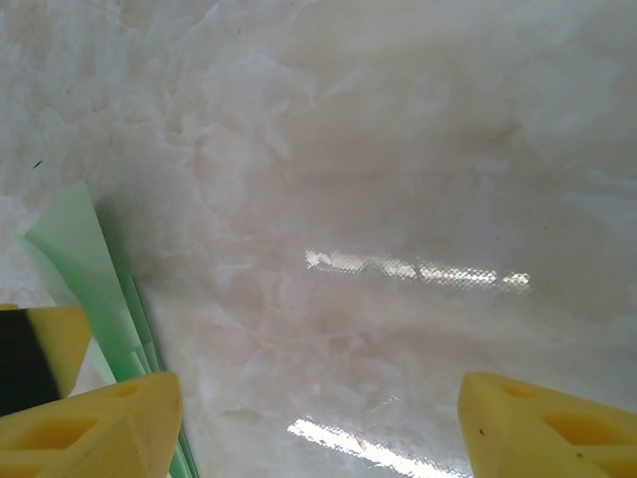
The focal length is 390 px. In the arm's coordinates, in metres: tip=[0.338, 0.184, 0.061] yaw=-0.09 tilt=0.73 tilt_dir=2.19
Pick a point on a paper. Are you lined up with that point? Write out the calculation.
Paper: pixel (65, 248)
Where the gripper would land if lowered vertically: (394, 353)
Gap right in the picture ≈ -0.172 m
Gap up in the picture ≈ 0.043 m
Picture right, in the arm's axes = (cos(yaw), sin(yaw)) = (cos(-0.09), sin(-0.09)) = (0.996, -0.090)
Picture up, in the arm's axes = (-sin(yaw), cos(yaw)) = (0.090, 0.996)
Move = gap right · picture right + gap up · picture up = -0.172 · (0.996, -0.090) + 0.043 · (0.090, 0.996) = (-0.167, 0.058) m
New position = tip + move = (0.338, 0.184) + (-0.167, 0.058) = (0.171, 0.242) m
Distance to move = √((-0.167)² + 0.058²) = 0.177 m
Lined up (within 0.02 m)? 0.177 ≥ 0.02, so no
